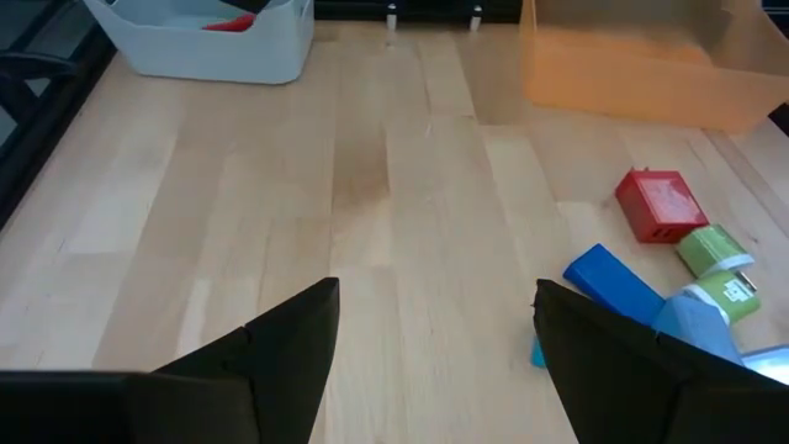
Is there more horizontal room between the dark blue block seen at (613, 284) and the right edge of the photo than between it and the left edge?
No

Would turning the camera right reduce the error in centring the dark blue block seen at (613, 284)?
Yes

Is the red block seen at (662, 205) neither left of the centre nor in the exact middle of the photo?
Yes

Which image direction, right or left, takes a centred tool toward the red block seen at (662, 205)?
Right

